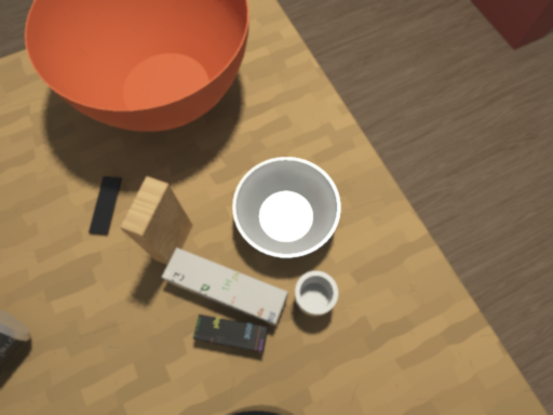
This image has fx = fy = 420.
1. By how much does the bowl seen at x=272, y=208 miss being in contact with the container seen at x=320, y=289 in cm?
1.7
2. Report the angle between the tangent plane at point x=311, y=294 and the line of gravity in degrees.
90
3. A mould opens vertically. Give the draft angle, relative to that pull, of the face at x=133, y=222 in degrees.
90
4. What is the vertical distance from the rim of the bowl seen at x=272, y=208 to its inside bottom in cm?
3.0
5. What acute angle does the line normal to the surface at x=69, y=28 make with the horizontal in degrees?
21
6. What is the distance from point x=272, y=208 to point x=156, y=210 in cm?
13.6
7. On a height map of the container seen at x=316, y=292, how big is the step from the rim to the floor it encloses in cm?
2.6
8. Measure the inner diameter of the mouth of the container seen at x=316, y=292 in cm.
3.0
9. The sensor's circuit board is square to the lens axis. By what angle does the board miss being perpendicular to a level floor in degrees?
69
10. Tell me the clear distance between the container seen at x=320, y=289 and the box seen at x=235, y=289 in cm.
0.6
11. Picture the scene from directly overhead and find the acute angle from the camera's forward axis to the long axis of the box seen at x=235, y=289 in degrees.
67
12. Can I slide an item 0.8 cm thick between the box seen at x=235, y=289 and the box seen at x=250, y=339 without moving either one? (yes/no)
no
